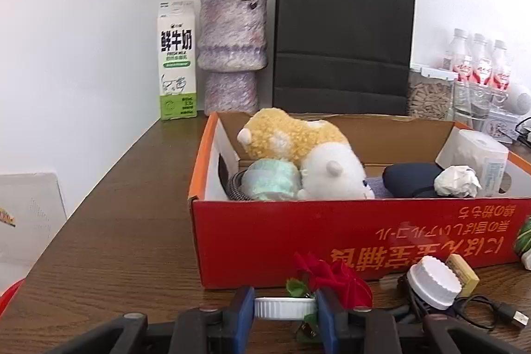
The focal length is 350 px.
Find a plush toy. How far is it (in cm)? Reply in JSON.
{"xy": [331, 171], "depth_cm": 26.0}
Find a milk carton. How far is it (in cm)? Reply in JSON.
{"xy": [177, 60], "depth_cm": 57.6}
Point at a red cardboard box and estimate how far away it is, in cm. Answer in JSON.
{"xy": [246, 242], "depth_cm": 21.2}
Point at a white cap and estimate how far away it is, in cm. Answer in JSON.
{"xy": [432, 280], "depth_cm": 21.0}
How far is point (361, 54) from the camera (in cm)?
57.5
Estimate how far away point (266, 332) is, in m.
0.204
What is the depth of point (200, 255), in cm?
21.4
